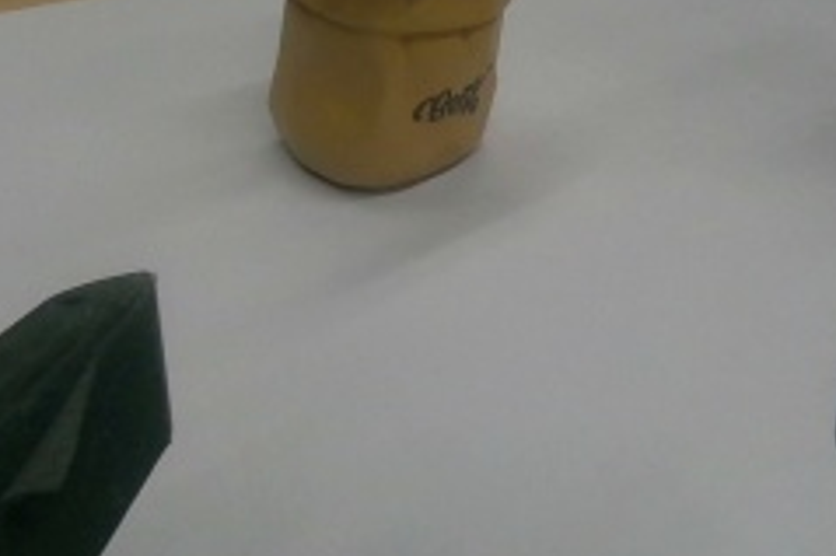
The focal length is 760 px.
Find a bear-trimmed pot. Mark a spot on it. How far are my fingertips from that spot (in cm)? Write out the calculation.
Where the fingertips would meet: at (492, 324), depth ≈ 11.4 cm
Bear-trimmed pot: at (386, 54), depth ≈ 24.1 cm
Forward = object depth − fingertip depth = 24.1 − 11.4 = 12.7 cm
Right of the fingertips ≈ -2.3 cm
Down from the fingertips ≈ -7.7 cm
Distance = √(forward² + right² + down²) = √(12.7² + (-2.3)² + (-7.7)²) = 15.0 cm
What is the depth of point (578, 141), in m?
0.32
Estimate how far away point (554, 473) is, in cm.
19.0
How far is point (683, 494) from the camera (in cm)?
18.9
